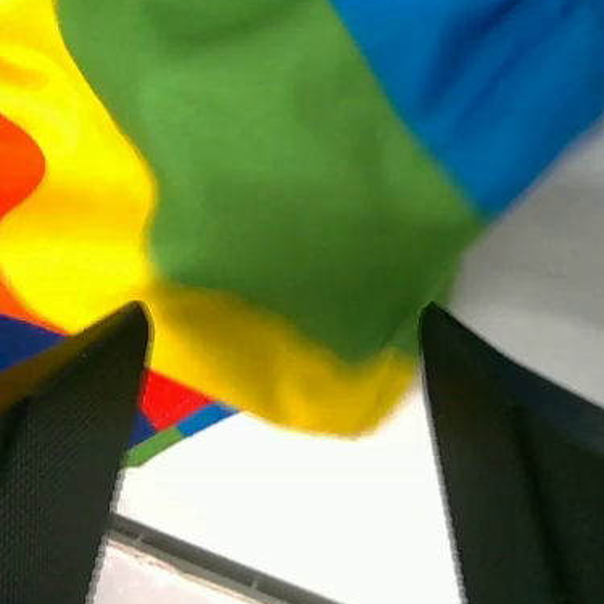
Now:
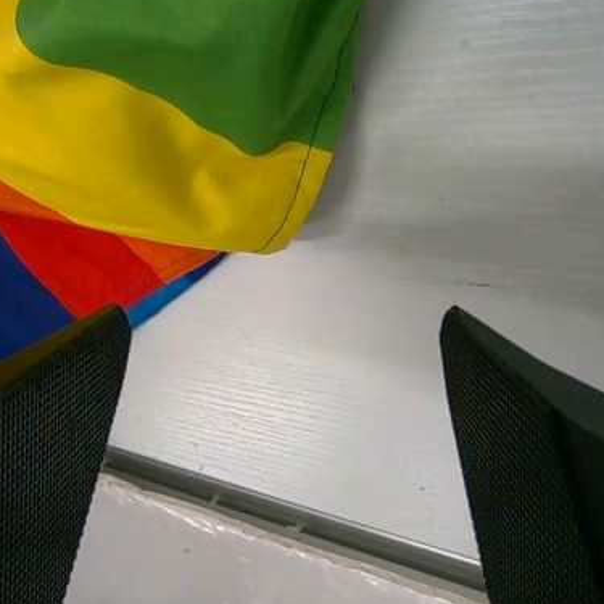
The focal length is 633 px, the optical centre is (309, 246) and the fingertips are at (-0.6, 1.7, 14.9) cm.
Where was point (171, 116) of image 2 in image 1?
[277, 324]
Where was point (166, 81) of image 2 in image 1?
[285, 301]
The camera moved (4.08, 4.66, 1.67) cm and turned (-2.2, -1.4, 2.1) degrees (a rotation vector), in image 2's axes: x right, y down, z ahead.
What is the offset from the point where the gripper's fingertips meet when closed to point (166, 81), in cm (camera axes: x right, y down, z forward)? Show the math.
Same point in image 1: (285, 301)
Lens distortion: small
Without the rotation = (285, 301) rotated by (2.2, 1.4, -2.1) degrees = (302, 277)
Shift in y = 277 - 81 = 196 px
Pixels from centre = 277 - 246 = 31 px
Depth = (focal length * move down - pixels from centre * move ahead) / shift = (633 * 4.66 - 31 * 1.67) / 196 = (2949.78 - 51.77) / 196 = 2898.01 / 196 = 14.8 cm
Right of the camera = (x - centre x) * depth / focal length = (166 - 309) * 14.8 / 633 = -3.3 cm
Down from the camera = (y - centre y) * depth / focal length = (81 - 246) * 14.8 / 633 = -3.9 cm
Offset = (right, down, depth) - fingertips = (-3.3, -3.9, 14.8) - (-0.6, 1.7, 14.9) = (-2.7, -5.6, -0.1) cm
Would closing now pinch that exact spot? no
